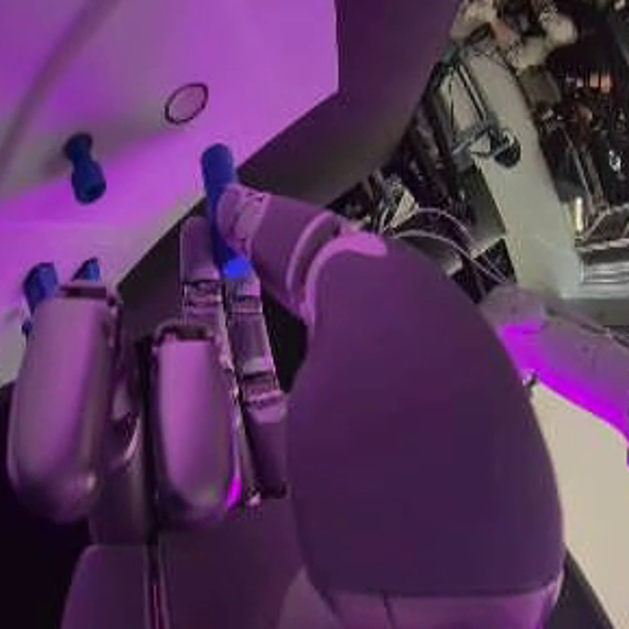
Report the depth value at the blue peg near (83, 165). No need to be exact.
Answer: 8 centimetres
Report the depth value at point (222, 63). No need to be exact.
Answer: 11 centimetres
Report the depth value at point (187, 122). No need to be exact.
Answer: 13 centimetres
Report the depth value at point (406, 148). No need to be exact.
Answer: 51 centimetres
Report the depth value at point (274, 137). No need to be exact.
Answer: 21 centimetres
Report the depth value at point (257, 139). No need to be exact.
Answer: 20 centimetres
